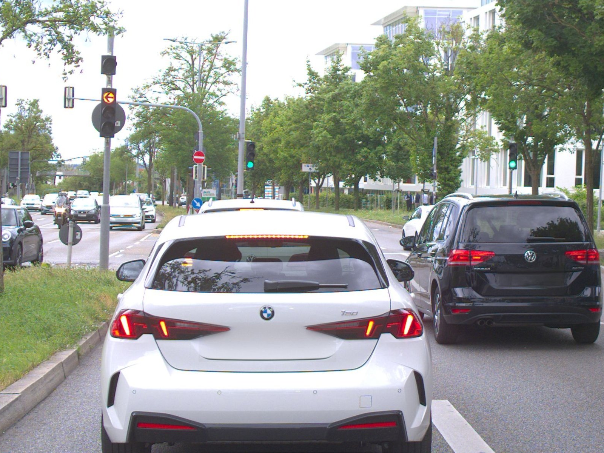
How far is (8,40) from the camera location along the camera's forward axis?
15.7 m

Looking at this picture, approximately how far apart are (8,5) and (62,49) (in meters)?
1.19

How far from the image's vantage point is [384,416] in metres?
6.66

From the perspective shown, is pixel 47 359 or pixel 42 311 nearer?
pixel 47 359

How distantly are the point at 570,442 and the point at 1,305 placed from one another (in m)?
8.18

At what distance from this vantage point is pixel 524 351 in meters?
13.6

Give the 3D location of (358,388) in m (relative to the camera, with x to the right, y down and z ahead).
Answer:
(0.28, 0.81, 6.51)

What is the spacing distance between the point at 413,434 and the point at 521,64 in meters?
33.5

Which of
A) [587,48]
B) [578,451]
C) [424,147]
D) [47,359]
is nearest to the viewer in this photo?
[578,451]

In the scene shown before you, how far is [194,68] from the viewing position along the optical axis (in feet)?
260

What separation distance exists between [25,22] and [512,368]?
711 centimetres

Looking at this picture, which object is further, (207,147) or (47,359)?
(207,147)

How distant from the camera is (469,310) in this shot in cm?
1294

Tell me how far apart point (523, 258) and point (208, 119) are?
52.9 metres

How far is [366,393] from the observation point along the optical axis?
6498 millimetres

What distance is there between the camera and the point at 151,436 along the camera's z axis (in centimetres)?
651

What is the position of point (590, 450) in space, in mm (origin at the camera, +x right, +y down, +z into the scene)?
(1831, 1412, 8211)

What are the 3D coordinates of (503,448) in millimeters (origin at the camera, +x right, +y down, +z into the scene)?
(1277, 1401, 8239)

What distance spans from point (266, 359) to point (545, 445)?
251 centimetres

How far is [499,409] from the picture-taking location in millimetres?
9785

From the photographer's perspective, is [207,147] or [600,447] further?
[207,147]

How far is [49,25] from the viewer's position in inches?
614

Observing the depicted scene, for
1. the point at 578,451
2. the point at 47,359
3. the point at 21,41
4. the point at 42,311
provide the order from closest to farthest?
the point at 578,451
the point at 47,359
the point at 42,311
the point at 21,41
